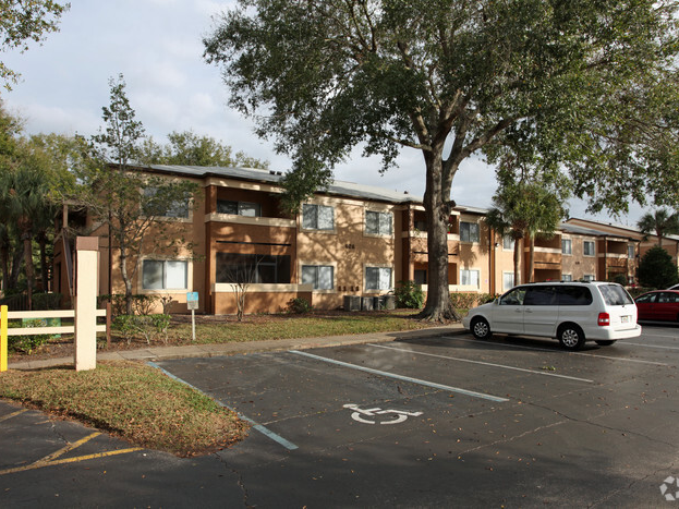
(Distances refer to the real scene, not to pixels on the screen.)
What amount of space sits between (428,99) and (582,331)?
9.51 m

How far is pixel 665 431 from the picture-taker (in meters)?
6.09

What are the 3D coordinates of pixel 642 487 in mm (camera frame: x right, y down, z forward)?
(2759, 2124, 4414)

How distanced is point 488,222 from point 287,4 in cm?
1962

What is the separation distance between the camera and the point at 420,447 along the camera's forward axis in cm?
556

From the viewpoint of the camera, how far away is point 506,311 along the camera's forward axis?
1423 centimetres

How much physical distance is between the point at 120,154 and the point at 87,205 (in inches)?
72.8

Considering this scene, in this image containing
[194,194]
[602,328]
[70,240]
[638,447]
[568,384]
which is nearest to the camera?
[638,447]

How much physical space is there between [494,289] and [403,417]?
2800 cm

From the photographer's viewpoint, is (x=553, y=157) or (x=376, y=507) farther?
(x=553, y=157)

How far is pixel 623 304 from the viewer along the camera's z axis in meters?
12.7

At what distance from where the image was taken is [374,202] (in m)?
27.4

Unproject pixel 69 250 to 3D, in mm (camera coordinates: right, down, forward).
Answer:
(-12381, -201, 22156)

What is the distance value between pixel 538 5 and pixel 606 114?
14.1 ft

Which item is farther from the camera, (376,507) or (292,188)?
(292,188)

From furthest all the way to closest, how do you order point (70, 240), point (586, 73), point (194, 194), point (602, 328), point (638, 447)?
point (70, 240) > point (194, 194) > point (586, 73) > point (602, 328) > point (638, 447)

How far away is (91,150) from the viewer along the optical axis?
14537 millimetres

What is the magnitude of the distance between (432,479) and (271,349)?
8.62 meters

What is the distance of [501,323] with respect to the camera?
1435 cm

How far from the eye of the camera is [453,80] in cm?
1549

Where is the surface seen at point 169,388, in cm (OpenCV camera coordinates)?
(-274, 216, 781)

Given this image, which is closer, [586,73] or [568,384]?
[568,384]

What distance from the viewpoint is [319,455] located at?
5.30 m
